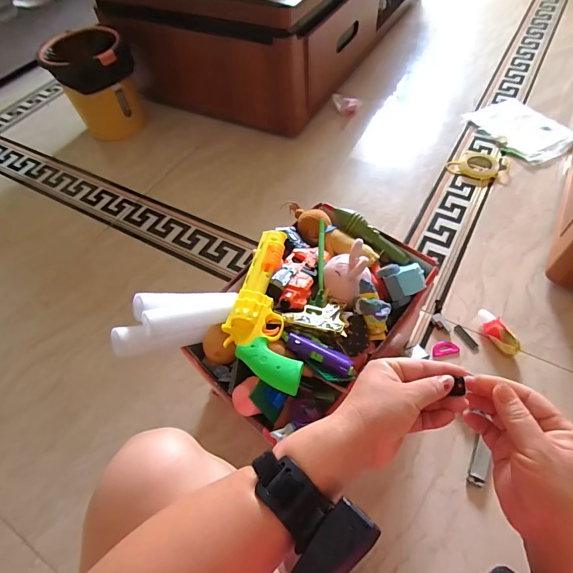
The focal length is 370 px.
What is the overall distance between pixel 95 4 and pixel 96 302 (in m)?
1.122

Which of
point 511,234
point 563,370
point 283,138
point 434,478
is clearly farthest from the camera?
point 283,138

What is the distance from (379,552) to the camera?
24.65 inches

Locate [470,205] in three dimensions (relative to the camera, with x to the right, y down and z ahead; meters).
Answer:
(0.535, -0.235, 1.059)

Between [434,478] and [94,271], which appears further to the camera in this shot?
[94,271]

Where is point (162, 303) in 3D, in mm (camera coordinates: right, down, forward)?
(-179, 24, 529)

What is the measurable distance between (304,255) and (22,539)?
72.3cm

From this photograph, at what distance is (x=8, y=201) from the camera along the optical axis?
3.974ft

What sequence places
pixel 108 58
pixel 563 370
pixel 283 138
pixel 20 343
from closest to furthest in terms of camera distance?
pixel 563 370 < pixel 20 343 < pixel 108 58 < pixel 283 138

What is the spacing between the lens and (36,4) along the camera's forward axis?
162.2cm

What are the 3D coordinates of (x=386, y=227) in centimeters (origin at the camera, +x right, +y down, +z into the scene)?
(28.3, -16.8, 103.7)

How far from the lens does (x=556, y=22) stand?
5.509 feet

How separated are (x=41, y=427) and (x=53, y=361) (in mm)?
157

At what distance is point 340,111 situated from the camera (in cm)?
136.3

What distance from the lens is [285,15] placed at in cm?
101.4

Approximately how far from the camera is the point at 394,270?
1.973 feet

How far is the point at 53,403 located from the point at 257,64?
1.116 metres

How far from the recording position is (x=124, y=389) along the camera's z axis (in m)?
0.810

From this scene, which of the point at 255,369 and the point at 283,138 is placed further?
the point at 283,138

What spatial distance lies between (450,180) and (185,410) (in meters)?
0.990

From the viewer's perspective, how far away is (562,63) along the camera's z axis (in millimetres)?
1525

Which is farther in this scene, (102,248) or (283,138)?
(283,138)

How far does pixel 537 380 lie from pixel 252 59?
1.193m
